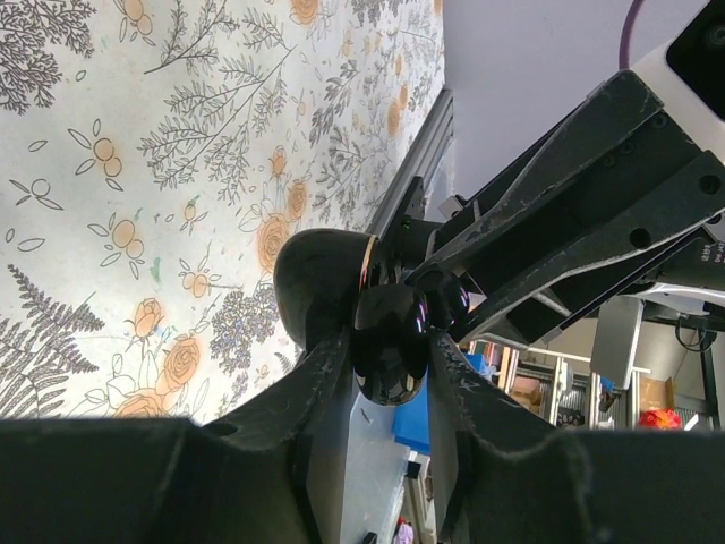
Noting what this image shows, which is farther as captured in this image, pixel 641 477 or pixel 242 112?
pixel 242 112

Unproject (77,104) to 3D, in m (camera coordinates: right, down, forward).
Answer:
(-0.109, -0.064, 0.193)

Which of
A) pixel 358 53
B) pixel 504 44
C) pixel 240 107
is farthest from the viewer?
pixel 504 44

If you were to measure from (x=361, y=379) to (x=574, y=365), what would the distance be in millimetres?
4811

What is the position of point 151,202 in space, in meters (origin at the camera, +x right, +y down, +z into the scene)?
(-0.098, -0.032, 0.234)

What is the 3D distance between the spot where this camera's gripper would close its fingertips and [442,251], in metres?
0.03

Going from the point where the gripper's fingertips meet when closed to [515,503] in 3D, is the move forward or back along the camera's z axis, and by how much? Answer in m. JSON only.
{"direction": "back", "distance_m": 0.101}

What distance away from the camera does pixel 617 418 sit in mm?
3945

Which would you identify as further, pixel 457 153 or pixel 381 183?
pixel 457 153

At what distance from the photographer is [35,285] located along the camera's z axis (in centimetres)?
18.9

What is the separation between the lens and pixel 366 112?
1.515 feet

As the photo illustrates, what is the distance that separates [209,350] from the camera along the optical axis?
292mm

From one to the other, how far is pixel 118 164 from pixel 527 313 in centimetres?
18.3

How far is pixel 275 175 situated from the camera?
0.33m

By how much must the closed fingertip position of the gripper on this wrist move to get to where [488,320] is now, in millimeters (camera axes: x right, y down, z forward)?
(31, -5, -1)

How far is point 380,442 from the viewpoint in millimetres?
673

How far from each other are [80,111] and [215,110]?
0.08 metres

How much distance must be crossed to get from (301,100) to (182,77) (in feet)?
0.40

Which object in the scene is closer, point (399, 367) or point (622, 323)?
point (399, 367)

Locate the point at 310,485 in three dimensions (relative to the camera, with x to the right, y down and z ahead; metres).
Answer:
(-0.007, 0.031, 0.071)

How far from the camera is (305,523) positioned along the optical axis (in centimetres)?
6.9

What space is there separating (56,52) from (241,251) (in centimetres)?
14.6

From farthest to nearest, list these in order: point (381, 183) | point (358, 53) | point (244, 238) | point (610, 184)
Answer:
point (381, 183), point (358, 53), point (244, 238), point (610, 184)

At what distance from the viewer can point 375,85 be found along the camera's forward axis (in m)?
0.47

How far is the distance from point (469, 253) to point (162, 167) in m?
0.16

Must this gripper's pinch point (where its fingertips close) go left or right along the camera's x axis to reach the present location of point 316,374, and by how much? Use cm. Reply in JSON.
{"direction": "left", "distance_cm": 1.8}

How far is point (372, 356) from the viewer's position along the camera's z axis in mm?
127
